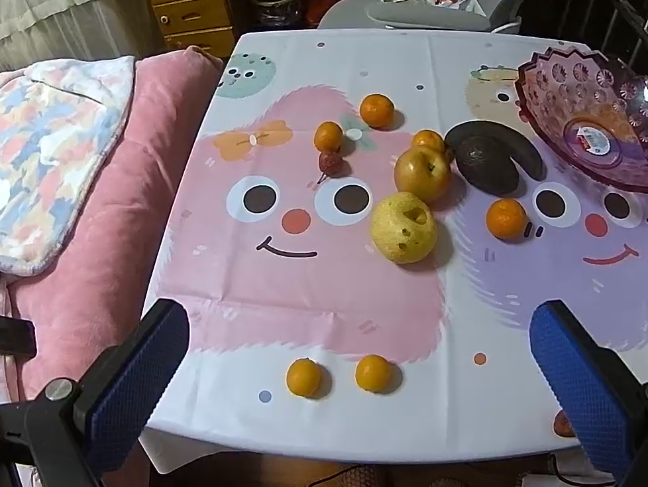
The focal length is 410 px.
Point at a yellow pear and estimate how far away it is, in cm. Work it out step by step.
Position in the image: (404, 227)
Endpoints: (388, 196), (418, 261)
Size in pixels = √((418 - 388)² + (261 - 196)²) = 72 px
Real size ≈ 7.1 cm
Distance from the camera = focal length · real size / size in pixels = 410 · 7.1 / 72 = 40.4 cm
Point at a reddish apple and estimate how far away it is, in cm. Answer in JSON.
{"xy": [422, 173], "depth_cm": 43.2}
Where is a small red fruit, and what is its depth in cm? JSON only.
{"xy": [329, 163], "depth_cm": 48.6}
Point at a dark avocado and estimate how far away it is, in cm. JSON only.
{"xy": [487, 163], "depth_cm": 44.9}
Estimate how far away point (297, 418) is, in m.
0.340
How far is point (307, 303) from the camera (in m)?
0.409
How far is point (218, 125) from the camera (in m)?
0.568
